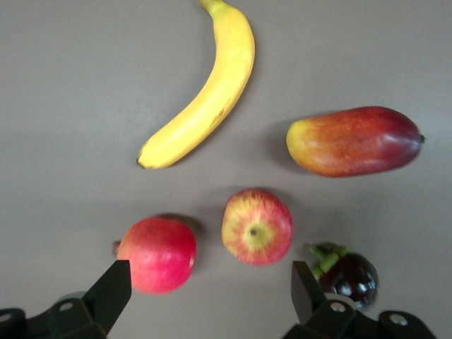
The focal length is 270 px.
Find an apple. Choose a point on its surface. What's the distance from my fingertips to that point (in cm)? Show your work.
Where the fingertips would meet: at (211, 276), depth ≈ 16.4 cm
Apple: at (258, 225), depth ≈ 24.9 cm
Ahead = object depth − fingertip depth = 24.9 − 16.4 = 8.5 cm
Right of the fingertips ≈ 3.7 cm
Down from the fingertips ≈ -1.4 cm
Distance = √(ahead² + right² + down²) = √(8.5² + 3.7² + (-1.4)²) = 9.4 cm
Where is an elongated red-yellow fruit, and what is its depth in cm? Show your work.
Location: (372, 139)
Opposite edges: (291, 155), (418, 129)
Size in pixels = √((418 − 291)² + (155 − 129)²) = 130 px
Real size ≈ 11.5 cm
Distance = focal length × real size / size in pixels = 270 × 11.5 / 130 = 23.9 cm
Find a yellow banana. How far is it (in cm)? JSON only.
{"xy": [200, 118], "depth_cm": 26.5}
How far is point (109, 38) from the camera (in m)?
0.295
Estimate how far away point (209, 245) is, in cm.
32.0
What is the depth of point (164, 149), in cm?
27.4
